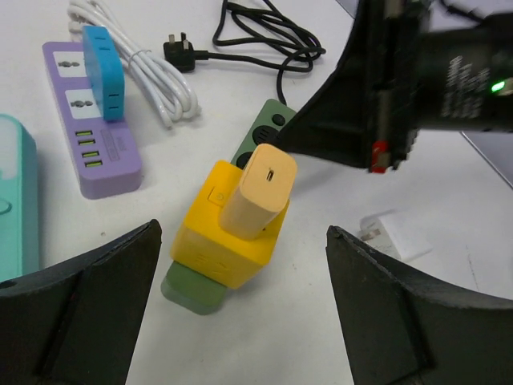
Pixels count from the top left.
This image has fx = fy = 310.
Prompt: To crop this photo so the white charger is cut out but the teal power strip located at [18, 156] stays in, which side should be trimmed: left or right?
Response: right

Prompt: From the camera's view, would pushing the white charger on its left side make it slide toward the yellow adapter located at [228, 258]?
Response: no

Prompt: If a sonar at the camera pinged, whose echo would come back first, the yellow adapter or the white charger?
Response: the yellow adapter

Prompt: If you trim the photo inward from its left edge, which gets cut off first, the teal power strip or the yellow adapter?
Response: the teal power strip

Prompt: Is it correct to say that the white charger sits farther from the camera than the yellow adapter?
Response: yes

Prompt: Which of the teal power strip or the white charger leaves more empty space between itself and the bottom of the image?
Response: the teal power strip

